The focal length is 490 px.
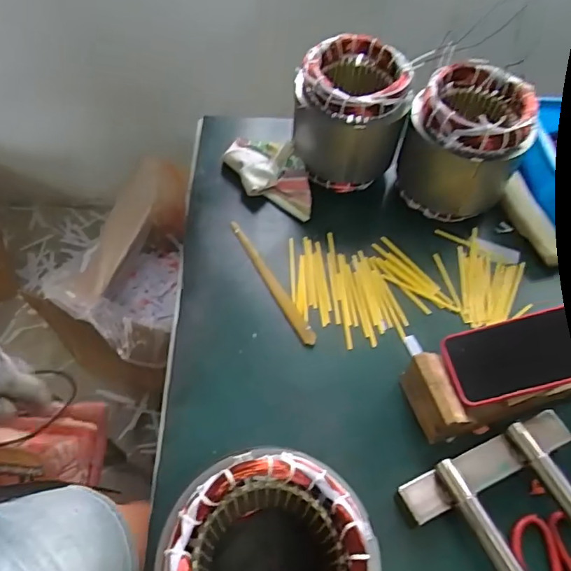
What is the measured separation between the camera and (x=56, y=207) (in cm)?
152.4

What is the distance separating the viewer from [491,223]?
0.694m

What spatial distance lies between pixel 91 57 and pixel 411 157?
0.995 meters

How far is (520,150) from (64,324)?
103.6cm

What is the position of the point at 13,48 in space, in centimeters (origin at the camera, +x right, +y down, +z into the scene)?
(-69.2, -60.3, 123.6)

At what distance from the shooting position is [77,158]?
1443 mm

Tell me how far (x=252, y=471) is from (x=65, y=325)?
96.4 cm

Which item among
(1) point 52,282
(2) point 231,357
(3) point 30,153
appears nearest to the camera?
(2) point 231,357

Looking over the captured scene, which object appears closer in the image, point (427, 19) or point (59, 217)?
point (427, 19)

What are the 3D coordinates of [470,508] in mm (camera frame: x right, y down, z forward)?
(173, 208, 454)

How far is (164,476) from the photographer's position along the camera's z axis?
1.622 ft

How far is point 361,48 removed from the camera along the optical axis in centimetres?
65.9

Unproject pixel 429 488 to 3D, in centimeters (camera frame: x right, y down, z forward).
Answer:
(14.3, 20.2, 48.4)

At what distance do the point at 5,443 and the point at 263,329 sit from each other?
41.3cm

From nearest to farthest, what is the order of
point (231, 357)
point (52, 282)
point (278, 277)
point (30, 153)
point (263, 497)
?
point (263, 497), point (231, 357), point (278, 277), point (52, 282), point (30, 153)

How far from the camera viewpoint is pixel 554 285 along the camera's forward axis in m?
0.658

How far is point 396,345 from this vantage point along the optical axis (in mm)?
590

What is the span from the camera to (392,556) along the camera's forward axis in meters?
0.479

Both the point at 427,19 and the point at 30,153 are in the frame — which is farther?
the point at 30,153

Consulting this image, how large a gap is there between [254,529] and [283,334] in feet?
0.710

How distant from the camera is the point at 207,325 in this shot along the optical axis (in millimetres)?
602

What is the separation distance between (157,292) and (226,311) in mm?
635

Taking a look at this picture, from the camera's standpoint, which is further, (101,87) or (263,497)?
(101,87)
